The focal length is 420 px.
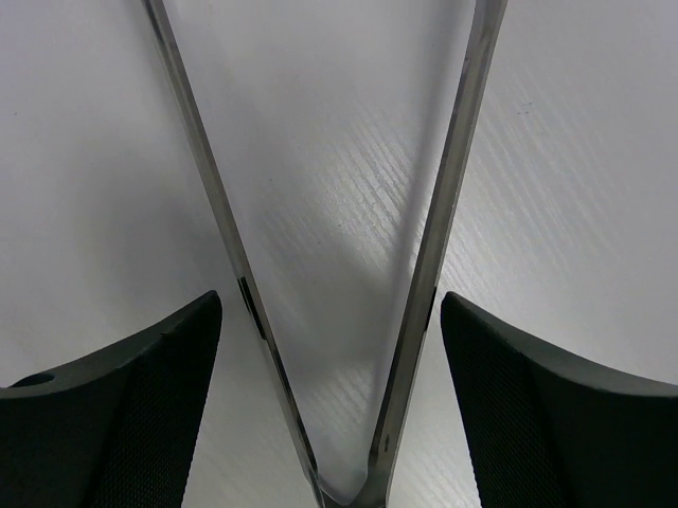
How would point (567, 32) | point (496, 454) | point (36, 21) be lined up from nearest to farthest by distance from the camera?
1. point (496, 454)
2. point (36, 21)
3. point (567, 32)

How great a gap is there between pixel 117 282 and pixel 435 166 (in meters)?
0.122

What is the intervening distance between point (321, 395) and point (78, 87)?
0.450 ft

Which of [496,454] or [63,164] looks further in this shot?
[63,164]

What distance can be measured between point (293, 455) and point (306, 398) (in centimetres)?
2.4

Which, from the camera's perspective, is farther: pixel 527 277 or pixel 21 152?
pixel 527 277

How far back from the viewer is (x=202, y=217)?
0.146m

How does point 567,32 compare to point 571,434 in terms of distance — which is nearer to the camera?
point 571,434

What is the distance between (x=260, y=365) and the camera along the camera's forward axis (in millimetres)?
155

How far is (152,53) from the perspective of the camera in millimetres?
137

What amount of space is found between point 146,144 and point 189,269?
4.5 cm

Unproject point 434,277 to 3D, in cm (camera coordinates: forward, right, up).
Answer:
(16.0, 3.6, -0.8)

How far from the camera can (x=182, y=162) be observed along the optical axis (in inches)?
5.63

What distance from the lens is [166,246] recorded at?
146mm

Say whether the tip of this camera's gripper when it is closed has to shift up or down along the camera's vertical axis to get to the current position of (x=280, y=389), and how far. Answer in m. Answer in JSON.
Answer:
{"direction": "down", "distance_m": 0.033}

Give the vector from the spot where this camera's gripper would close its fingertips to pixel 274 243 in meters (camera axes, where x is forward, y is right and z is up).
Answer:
(0.001, -0.020, 0.023)

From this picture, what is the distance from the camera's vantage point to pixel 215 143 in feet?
0.471

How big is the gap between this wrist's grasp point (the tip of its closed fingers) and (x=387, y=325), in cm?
2.5

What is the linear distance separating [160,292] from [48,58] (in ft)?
0.276

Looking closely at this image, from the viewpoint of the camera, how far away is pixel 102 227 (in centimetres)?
14.2

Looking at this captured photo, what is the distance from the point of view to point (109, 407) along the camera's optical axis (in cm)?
7.7

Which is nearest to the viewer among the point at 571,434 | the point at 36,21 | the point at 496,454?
the point at 571,434

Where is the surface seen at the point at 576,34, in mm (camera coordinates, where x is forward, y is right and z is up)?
(156, 90, 84)

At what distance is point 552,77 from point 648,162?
54 mm

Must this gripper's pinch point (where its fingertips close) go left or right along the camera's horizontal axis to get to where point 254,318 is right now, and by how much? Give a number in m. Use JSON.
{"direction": "left", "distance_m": 0.028}

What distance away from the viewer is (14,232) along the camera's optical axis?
13.8 centimetres

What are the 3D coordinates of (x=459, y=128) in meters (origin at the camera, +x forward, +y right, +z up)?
(0.154, 0.044, 0.048)
